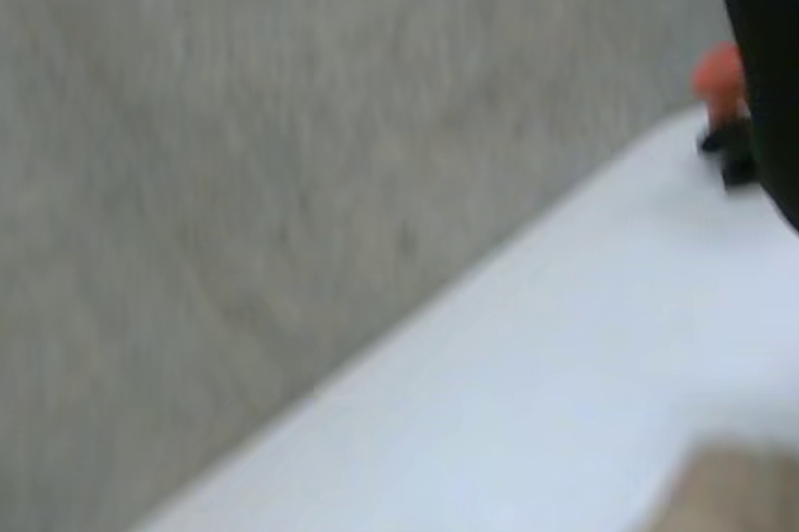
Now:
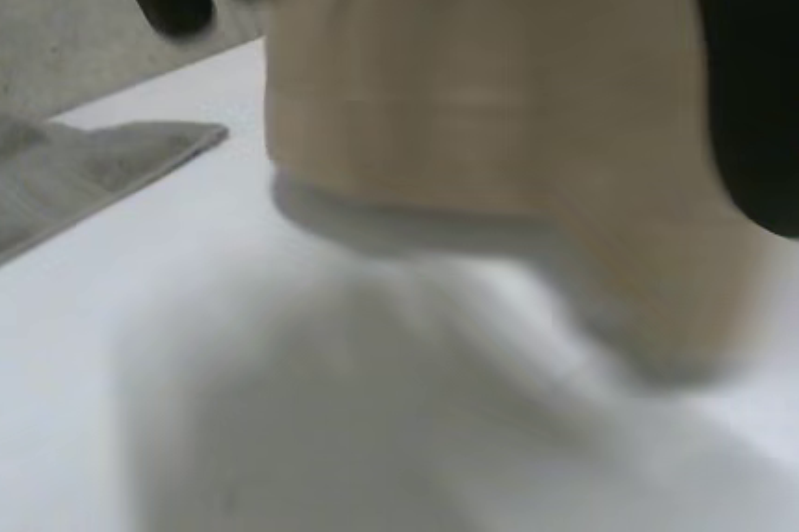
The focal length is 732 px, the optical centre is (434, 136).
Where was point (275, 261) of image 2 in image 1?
out of view
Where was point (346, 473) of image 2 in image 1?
out of view
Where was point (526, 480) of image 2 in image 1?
out of view
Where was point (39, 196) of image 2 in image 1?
out of view
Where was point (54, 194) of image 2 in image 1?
out of view
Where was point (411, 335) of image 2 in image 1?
out of view
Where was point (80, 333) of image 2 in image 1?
out of view
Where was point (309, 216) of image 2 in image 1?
out of view
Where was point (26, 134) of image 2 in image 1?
out of view
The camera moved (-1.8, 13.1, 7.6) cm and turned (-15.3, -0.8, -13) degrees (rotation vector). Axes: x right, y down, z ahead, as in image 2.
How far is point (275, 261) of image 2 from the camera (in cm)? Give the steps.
Same point in image 1: out of view, so can't triangulate
Depth ~ 24.6 cm
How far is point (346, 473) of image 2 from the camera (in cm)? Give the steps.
Same point in image 1: out of view, so can't triangulate
Depth ~ 15.5 cm
